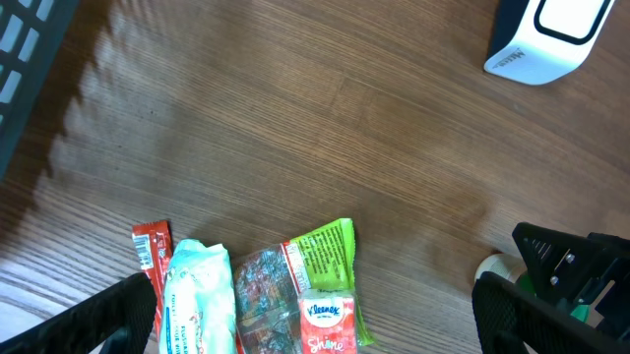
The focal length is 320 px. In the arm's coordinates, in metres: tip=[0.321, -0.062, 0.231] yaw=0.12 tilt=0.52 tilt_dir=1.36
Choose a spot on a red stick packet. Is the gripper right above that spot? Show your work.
Red stick packet: at (152, 234)
Going straight down, the gripper lands at: (273, 216)
Gap right in the image: about -0.118 m
Gap up in the image: about -0.017 m
Image right, in the arm's axes = (cos(yaw), sin(yaw)) = (cos(0.12), sin(0.12)) = (0.993, 0.120)
Image up, in the arm's axes = (-sin(yaw), cos(yaw)) = (-0.120, 0.993)
Move = gap right * image right + gap up * image up = -0.118 * (0.993, 0.120) + (-0.017) * (-0.120, 0.993) = (-0.115, -0.031) m
Goal = tip + move = (0.321, -0.062) + (-0.115, -0.031) = (0.206, -0.093) m
Length of the move = sqrt((-0.115)^2 + (-0.031)^2) = 0.119 m
Lined up (within 0.02 m)? 0.119 >= 0.02, so no
